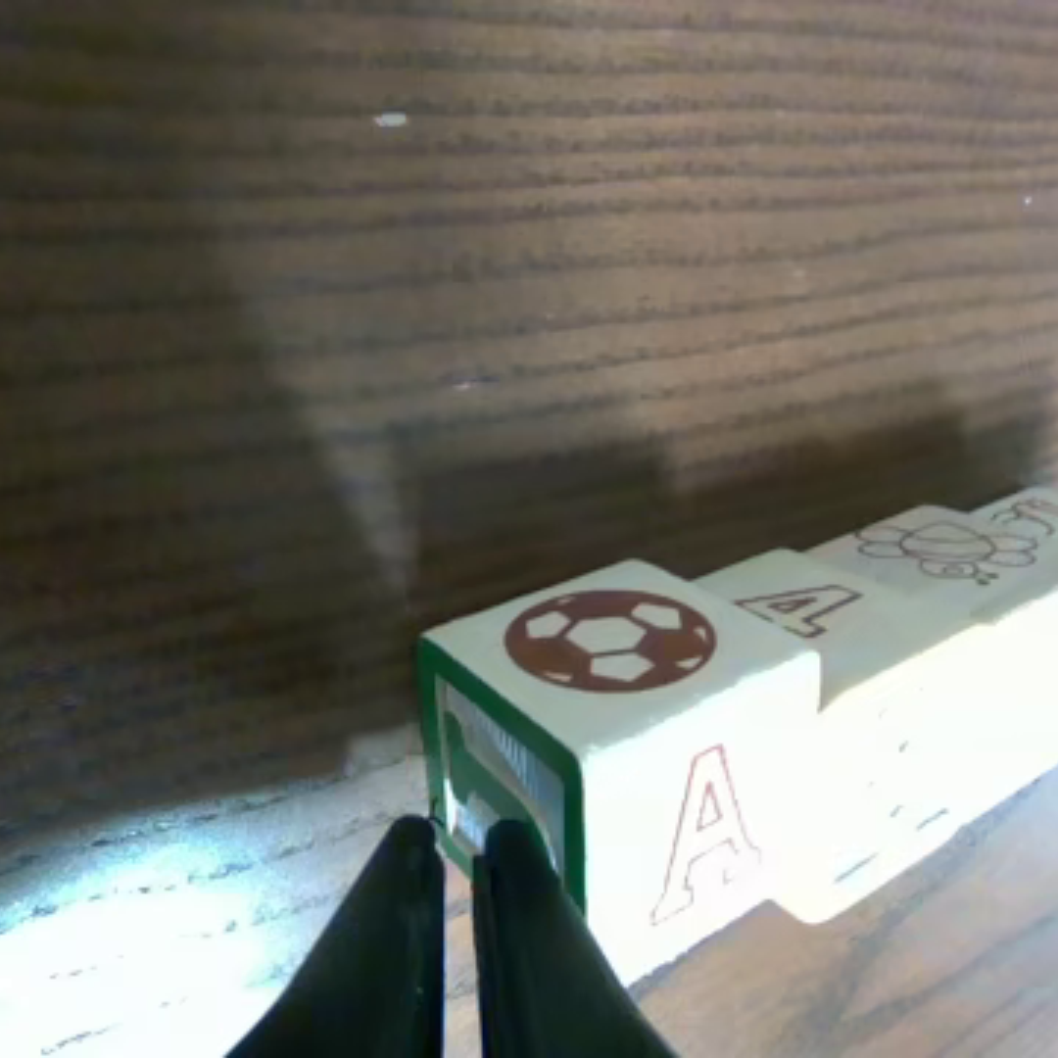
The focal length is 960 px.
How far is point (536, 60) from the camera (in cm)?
9.5
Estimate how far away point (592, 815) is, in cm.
8.3
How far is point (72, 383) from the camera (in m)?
0.08
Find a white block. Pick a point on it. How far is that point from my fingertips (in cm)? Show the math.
Where the fingertips would meet: at (452, 868), depth: about 9.5 cm
White block: at (618, 700), depth: about 8.9 cm
Ahead = object depth - fingertip depth = 8.9 - 9.5 = -0.6 cm
Right of the fingertips: about 1.5 cm
Down from the fingertips: about -1.8 cm
Distance = sqrt(ahead^2 + right^2 + down^2) = sqrt((-0.6)^2 + 1.5^2 + (-1.8)^2) = 2.4 cm
